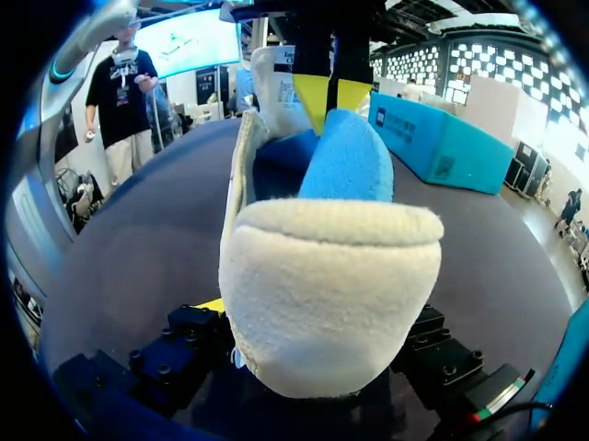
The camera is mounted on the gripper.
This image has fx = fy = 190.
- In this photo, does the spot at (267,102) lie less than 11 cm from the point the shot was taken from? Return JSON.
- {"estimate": false}
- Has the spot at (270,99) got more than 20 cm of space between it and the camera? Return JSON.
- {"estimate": false}
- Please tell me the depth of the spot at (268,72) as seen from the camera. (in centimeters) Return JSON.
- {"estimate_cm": 12.4}
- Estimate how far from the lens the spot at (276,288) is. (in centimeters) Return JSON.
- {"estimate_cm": 4.4}
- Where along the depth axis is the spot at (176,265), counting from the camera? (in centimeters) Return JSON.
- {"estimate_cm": 15.3}
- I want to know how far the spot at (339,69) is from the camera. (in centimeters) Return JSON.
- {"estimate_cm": 7.9}
